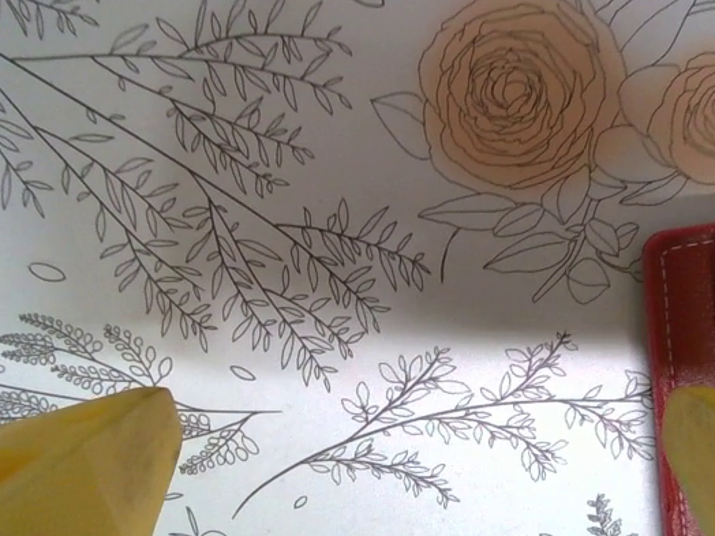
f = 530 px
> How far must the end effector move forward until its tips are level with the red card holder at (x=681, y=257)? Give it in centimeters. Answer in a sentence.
For the fingertips to be even with the red card holder at (x=681, y=257), the arm must advance 2.6 cm.
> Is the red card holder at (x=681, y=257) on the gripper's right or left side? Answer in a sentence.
Relative to the gripper, the red card holder at (x=681, y=257) is on the right.
